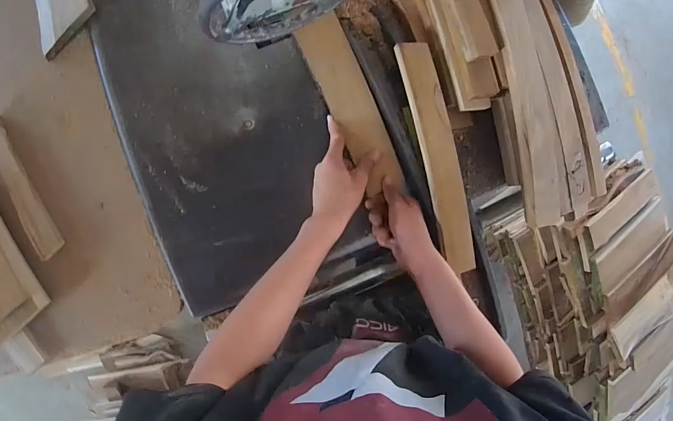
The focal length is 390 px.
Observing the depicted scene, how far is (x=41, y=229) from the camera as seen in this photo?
538mm

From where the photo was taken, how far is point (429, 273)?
507mm

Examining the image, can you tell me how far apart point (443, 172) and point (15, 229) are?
738mm

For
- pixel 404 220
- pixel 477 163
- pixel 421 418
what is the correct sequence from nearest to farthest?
pixel 421 418 < pixel 404 220 < pixel 477 163

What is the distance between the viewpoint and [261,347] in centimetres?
43.8

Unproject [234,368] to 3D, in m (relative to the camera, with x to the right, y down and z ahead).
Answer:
(-0.115, 0.189, 0.420)

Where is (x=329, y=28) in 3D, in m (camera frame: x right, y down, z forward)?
(-0.005, -0.285, 0.561)

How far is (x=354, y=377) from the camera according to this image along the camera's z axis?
34.5 cm

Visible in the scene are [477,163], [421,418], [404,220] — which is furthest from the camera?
[477,163]

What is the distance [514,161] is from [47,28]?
0.88 m

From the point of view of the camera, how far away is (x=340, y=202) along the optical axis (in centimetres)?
51.1

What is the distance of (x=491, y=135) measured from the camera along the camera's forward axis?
630 millimetres

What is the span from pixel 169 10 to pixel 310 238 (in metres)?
0.45

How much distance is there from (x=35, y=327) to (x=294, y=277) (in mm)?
548

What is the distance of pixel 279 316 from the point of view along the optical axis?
450 mm

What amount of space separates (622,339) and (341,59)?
2.985 feet

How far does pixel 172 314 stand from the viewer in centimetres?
59.5

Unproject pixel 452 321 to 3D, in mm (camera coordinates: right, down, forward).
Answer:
(156, 147, 484)

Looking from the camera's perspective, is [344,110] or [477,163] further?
[477,163]

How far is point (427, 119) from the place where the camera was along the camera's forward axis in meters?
0.54

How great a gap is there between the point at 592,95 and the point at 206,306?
849 mm
